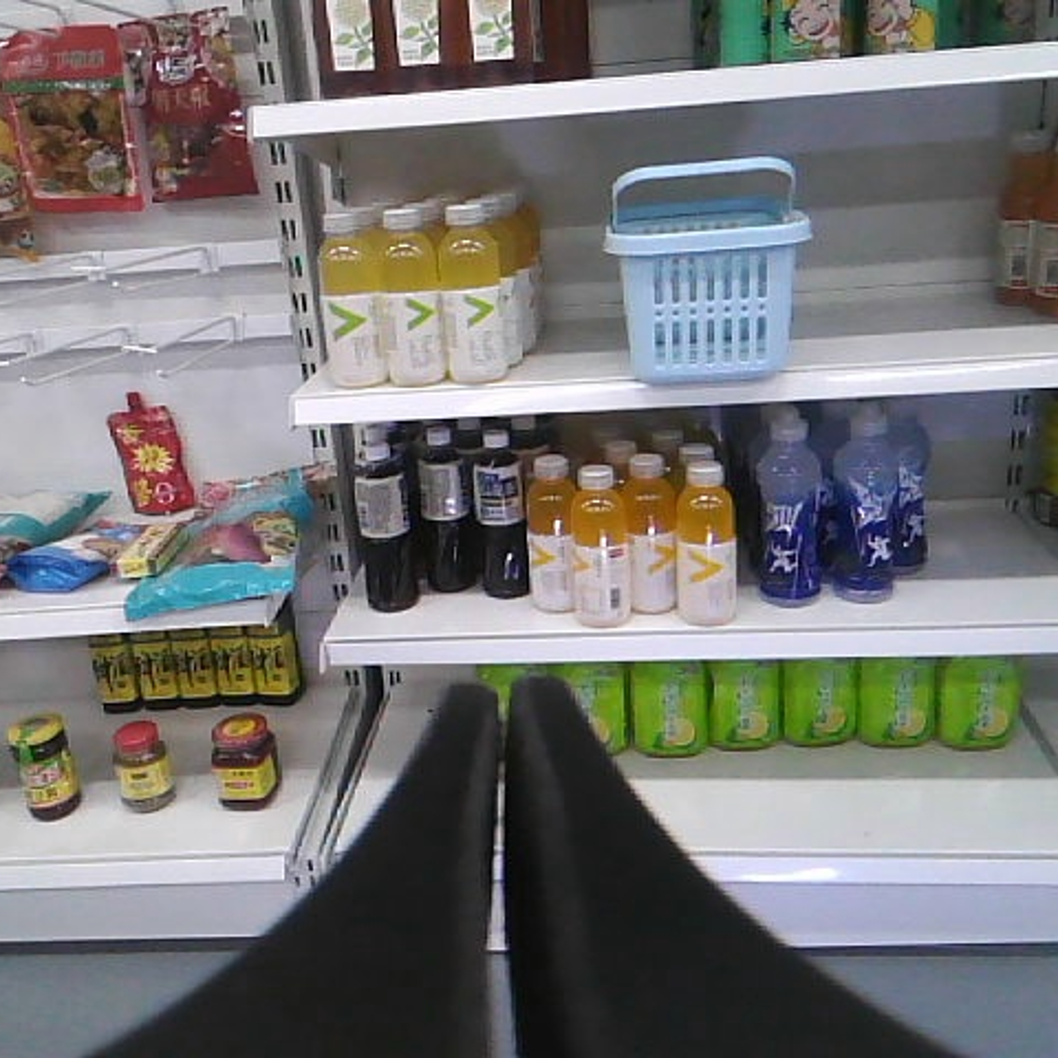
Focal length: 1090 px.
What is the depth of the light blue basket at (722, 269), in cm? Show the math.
Real size ≈ 16.3 cm
Opposite edges: (623, 278), (794, 264)
Apparent size = √((794 - 623)² + (278 - 264)²) = 172 px
Depth = focal length × real size / apparent size = 1090 × 16.3 / 172 = 103.3 cm
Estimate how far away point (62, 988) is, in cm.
133.2
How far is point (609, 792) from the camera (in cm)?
9.1
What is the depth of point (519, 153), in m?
1.405
